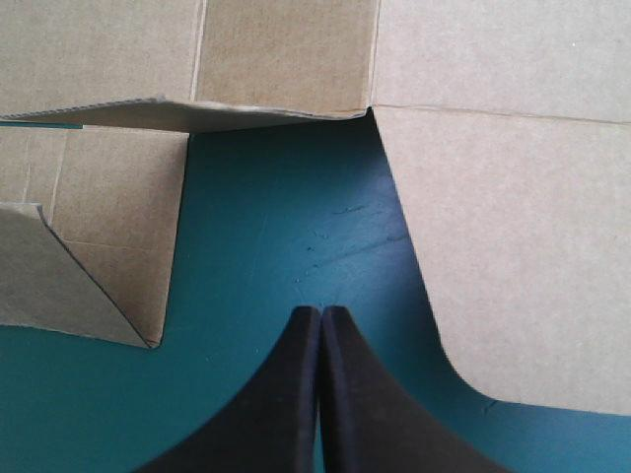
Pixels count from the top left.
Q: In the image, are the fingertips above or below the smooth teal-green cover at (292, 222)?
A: below
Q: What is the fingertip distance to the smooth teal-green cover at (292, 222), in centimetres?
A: 12
